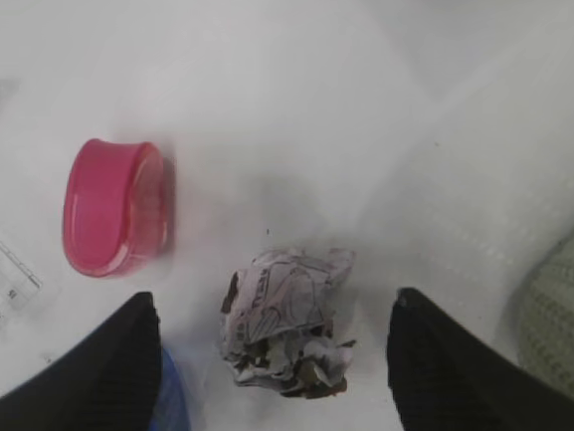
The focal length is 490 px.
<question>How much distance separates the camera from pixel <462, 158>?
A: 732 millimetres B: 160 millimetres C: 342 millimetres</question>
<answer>B</answer>
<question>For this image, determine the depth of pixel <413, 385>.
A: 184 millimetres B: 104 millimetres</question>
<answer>B</answer>
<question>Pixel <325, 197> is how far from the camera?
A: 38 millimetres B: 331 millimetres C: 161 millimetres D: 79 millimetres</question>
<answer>C</answer>
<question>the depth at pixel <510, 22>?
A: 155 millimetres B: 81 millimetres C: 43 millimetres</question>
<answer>A</answer>
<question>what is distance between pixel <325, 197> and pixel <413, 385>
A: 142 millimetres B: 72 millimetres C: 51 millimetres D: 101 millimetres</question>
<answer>B</answer>
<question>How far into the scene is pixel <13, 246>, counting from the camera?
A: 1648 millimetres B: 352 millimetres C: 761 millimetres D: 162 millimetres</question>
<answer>D</answer>
